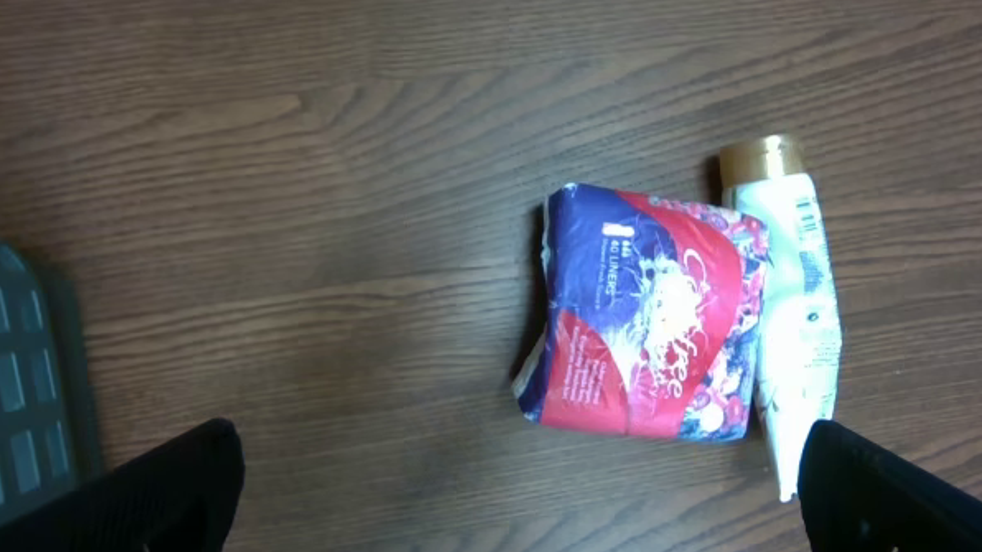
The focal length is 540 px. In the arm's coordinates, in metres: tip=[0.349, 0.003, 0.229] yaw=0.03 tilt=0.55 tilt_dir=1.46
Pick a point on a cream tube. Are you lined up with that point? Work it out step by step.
Cream tube: at (766, 183)
Going straight down, the gripper lands at: (478, 349)
Gap right in the image ≈ 0.165 m
Gap up in the image ≈ 0.099 m
Image right, in the arm's axes = (cos(yaw), sin(yaw)) = (cos(0.03), sin(0.03)) = (1.000, 0.030)
Image up, in the arm's axes = (-sin(yaw), cos(yaw)) = (-0.030, 1.000)
Move = gap right × image right + gap up × image up = 0.165 × (1.000, 0.030) + 0.099 × (-0.030, 1.000) = (0.162, 0.104) m
Target = tip + move = (0.349, 0.003) + (0.162, 0.104) = (0.511, 0.107) m
Distance to move = √(0.162² + 0.104²) = 0.193 m
Lined up (within 0.02 m)? 0.193 ≥ 0.02, so no
